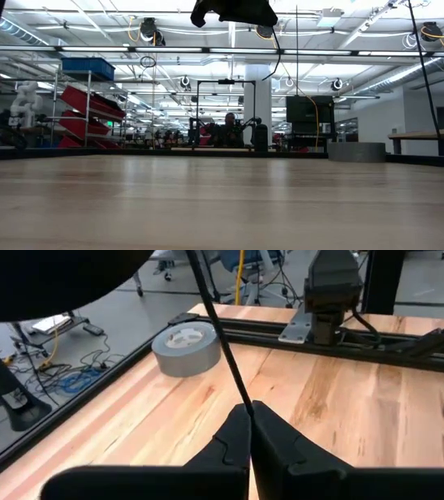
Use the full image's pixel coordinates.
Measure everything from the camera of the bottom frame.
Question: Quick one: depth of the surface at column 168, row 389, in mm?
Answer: Approx. 508 millimeters.

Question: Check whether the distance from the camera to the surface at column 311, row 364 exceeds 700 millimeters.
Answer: No.

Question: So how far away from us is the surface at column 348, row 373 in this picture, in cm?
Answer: Approx. 45.5 centimeters.

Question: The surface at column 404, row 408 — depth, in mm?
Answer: Approx. 377 millimeters.

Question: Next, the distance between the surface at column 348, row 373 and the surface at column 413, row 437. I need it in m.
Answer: Approx. 0.144 meters.

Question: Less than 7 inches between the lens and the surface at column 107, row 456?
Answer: No.

